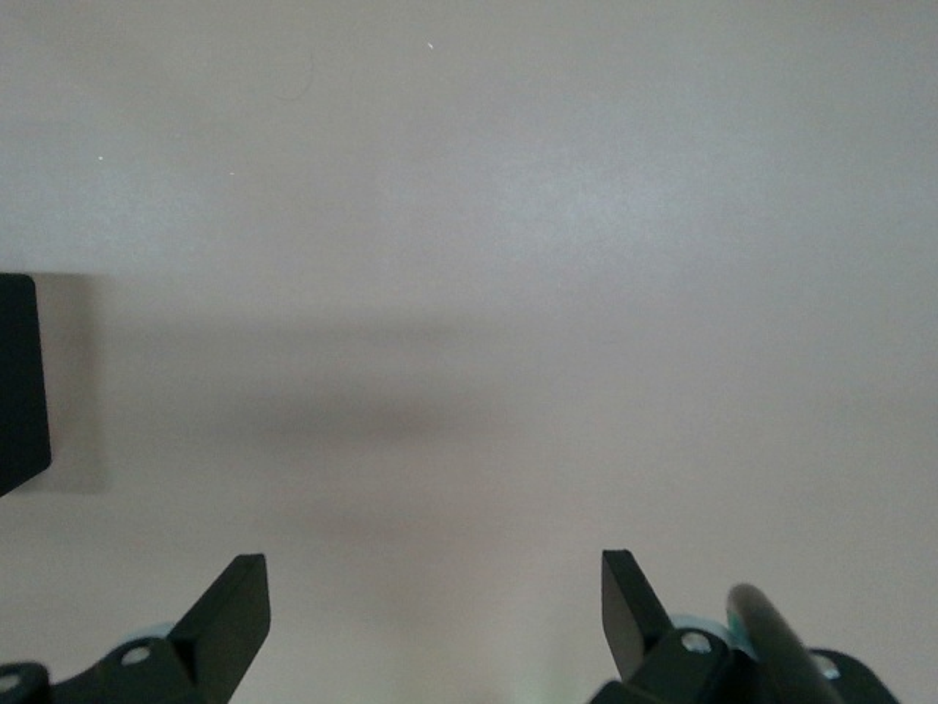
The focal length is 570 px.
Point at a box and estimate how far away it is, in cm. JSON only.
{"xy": [18, 383], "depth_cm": 58.9}
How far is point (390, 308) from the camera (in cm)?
60.6
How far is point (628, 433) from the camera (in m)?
0.617
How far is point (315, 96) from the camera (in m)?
0.572
